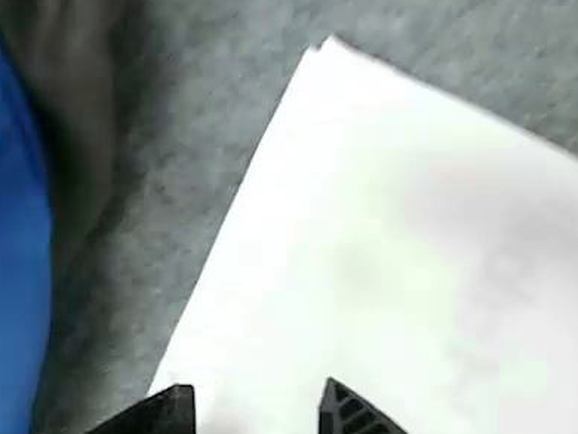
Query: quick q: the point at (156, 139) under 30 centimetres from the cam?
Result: Yes.
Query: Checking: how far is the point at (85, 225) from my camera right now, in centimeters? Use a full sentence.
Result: The z-distance from the camera to the point at (85, 225) is 15.8 centimetres.
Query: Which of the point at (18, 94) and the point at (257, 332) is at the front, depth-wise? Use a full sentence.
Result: Of the point at (18, 94) and the point at (257, 332), the shallower in depth is the point at (18, 94).
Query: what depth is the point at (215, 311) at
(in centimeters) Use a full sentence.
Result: In this image, the depth of the point at (215, 311) is roughly 18.8 centimetres.
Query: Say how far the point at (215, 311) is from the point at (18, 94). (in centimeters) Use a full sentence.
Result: The Euclidean distance from the point at (215, 311) to the point at (18, 94) measures 8.7 centimetres.
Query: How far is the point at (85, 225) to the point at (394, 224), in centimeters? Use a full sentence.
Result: As the crow flies, the point at (85, 225) to the point at (394, 224) is 8.1 centimetres.
